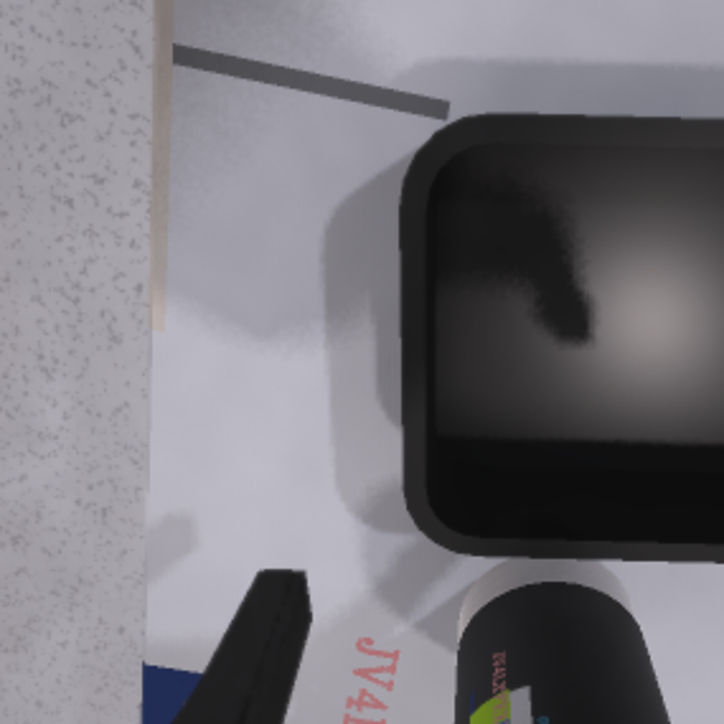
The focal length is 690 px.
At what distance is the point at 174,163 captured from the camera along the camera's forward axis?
0.595 feet

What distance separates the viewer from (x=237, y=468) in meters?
0.207

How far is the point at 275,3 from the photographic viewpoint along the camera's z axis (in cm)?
16.6

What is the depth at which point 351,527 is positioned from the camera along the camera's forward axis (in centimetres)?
20.8

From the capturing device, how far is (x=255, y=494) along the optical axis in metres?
0.209

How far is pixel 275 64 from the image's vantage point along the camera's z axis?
0.557 ft

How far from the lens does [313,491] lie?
206mm

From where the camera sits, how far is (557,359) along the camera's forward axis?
7.00 inches
